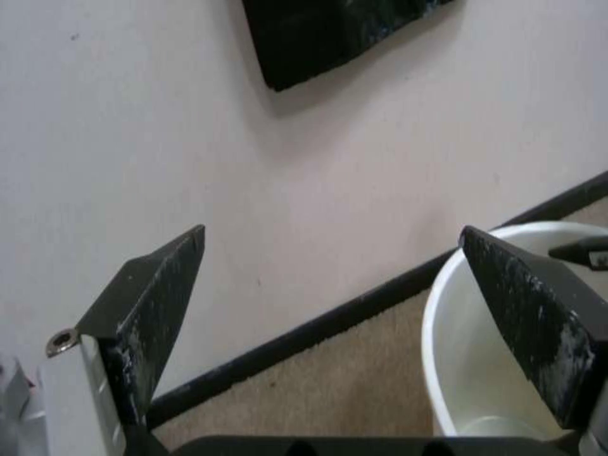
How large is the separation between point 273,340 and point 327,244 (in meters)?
0.186

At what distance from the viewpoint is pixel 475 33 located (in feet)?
1.352

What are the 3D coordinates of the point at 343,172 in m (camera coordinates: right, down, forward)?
(0.058, -0.064, 0.462)

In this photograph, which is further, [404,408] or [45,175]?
[404,408]

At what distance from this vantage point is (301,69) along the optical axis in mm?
342

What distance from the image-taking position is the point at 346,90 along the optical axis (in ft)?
1.319

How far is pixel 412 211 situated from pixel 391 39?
0.232m

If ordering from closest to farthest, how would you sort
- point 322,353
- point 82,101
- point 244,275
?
1. point 82,101
2. point 244,275
3. point 322,353

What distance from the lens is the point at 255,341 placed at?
58.2cm

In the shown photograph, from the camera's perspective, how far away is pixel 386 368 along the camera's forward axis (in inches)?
22.22

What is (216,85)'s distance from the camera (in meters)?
0.348

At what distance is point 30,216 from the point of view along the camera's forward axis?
0.353 metres

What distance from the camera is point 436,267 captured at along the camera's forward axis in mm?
621

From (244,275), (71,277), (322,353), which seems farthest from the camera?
(322,353)

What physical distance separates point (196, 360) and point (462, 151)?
530mm

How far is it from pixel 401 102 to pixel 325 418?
1.326ft

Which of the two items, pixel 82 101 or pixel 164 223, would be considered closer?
pixel 82 101

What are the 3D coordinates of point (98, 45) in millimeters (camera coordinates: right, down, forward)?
(-201, -135, 298)

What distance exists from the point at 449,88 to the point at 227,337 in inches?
18.45

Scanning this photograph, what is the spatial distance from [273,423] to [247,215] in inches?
11.59

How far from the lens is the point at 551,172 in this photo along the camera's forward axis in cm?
58.5

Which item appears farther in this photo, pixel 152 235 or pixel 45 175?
pixel 152 235

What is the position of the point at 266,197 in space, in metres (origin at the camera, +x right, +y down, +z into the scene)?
(-0.054, -0.035, 0.440)
